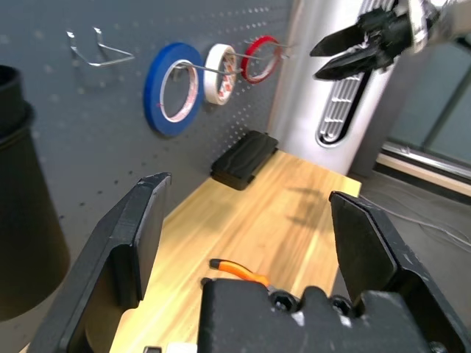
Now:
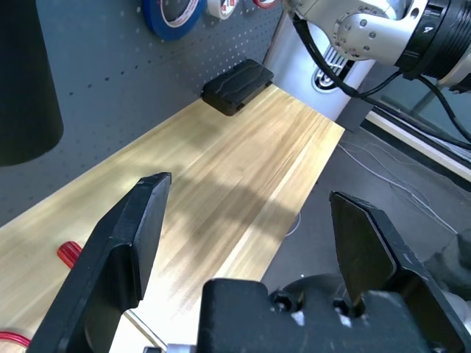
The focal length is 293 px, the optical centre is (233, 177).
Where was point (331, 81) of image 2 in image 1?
[335, 136]
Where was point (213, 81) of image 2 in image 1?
[220, 159]
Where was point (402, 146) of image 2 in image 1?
[421, 183]
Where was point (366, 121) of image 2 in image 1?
[377, 164]
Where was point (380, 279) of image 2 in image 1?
on the gripper
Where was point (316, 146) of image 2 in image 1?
hidden
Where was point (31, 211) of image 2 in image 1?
hidden
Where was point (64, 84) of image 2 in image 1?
[73, 198]
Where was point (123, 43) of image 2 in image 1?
[128, 146]
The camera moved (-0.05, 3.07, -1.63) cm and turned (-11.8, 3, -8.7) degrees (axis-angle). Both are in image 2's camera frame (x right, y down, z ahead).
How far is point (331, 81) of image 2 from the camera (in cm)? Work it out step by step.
In image 1: (335, 136)
Lens distortion: small
Without the rotation = (335, 136) rotated by (11.8, -3, 8.7) degrees = (332, 89)
Parallax in y = 89 − 81 = 8 px, too small to triangulate
Depth by eye ≈ 101.5 cm
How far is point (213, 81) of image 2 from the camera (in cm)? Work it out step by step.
In image 1: (220, 159)
Lens distortion: small
Without the rotation = (220, 159) rotated by (11.8, -3, 8.7) degrees = (212, 94)
Parallax in y = 94 − 81 = 13 px
Pixels from centre = 94 − 177 = -83 px
Depth = (focal length × move down − pixels from centre × move ahead) / parallax = (293 × 3.07 − (-83) × (-1.63)) / 13 = (899.51 − 135.29) / 13 = 764.22 / 13 = 58.8 cm
